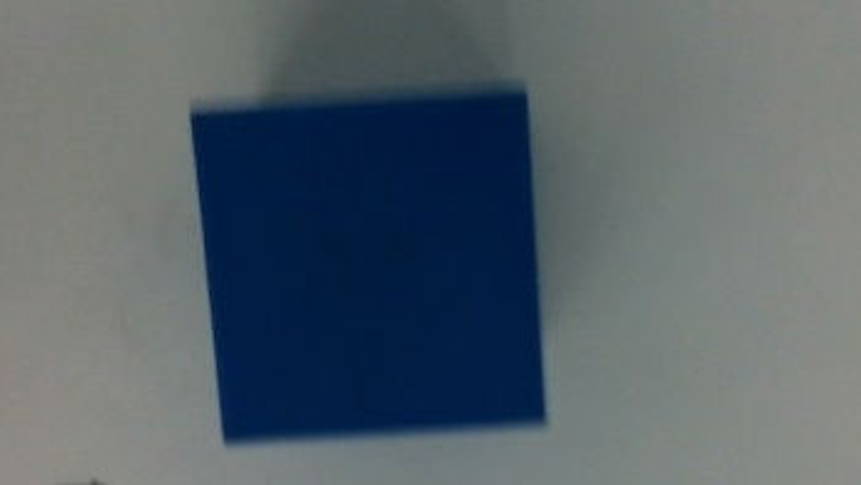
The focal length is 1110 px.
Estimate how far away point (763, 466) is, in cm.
21.7
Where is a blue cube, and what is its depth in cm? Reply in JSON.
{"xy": [367, 193], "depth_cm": 16.3}
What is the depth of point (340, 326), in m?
0.165
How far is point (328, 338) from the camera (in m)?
0.165
